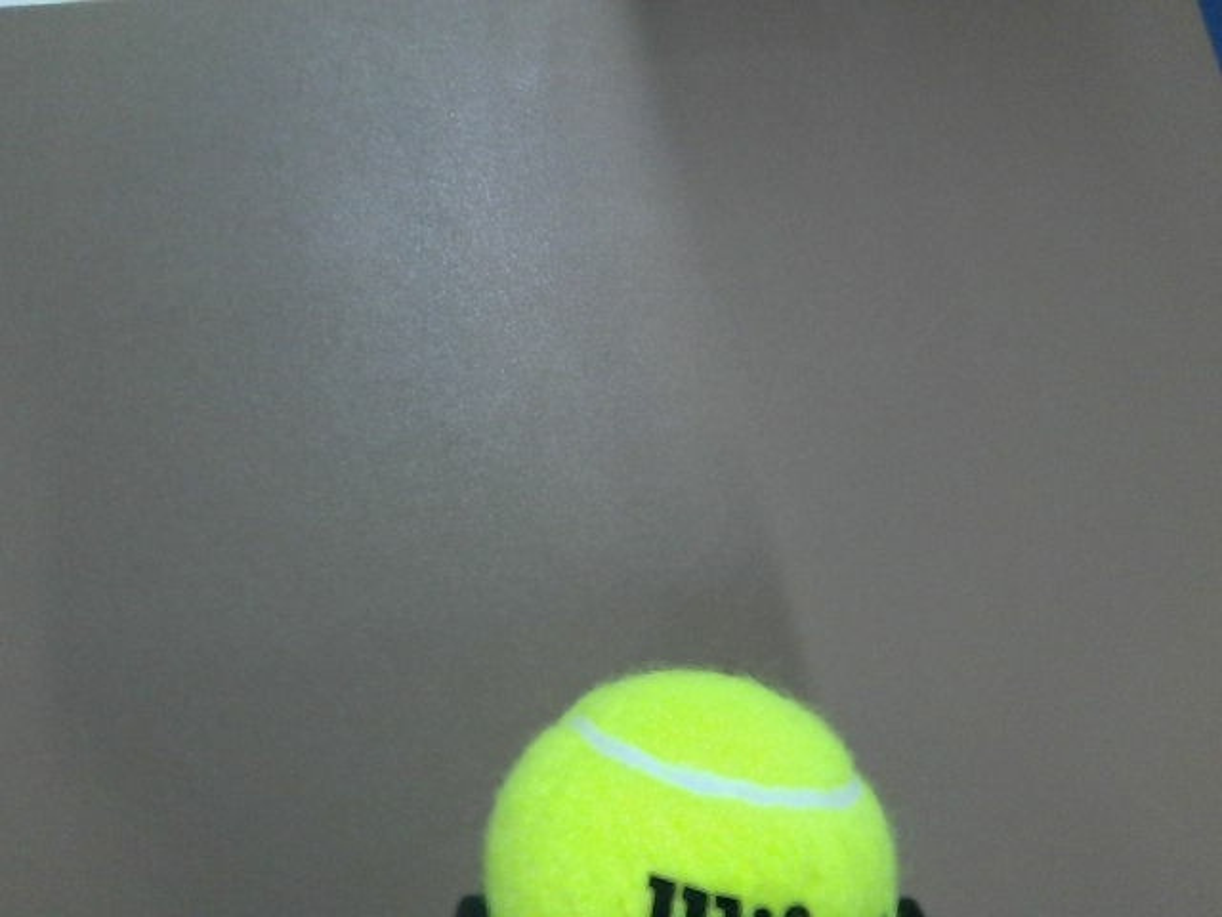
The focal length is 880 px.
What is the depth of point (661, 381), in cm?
20.8
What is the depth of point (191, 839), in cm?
17.2
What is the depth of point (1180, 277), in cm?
23.6
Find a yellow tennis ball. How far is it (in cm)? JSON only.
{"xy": [690, 793], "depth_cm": 12.7}
